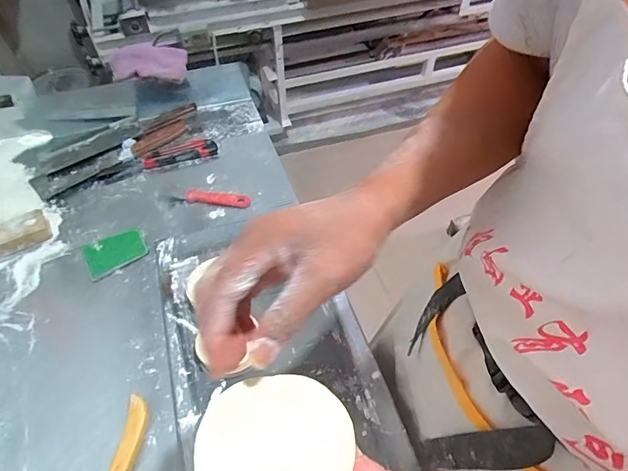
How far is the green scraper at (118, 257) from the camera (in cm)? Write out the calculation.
Edge pixels: (86, 263), (144, 241)
Real size ≈ 10.6 cm
Size in the image = √((144 - 86)² + (263 - 241)²) = 62 px
Focal length ≈ 420 px
Depth = focal length · real size / size in the image = 420 · 10.6 / 62 = 71.8 cm
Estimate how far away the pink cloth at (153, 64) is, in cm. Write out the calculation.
Edge pixels: (109, 61), (187, 62)
Real size ≈ 16.0 cm
Size in the image = √((187 - 109)² + (62 - 61)²) = 78 px
Depth = focal length · real size / size in the image = 420 · 16.0 / 78 = 86.2 cm
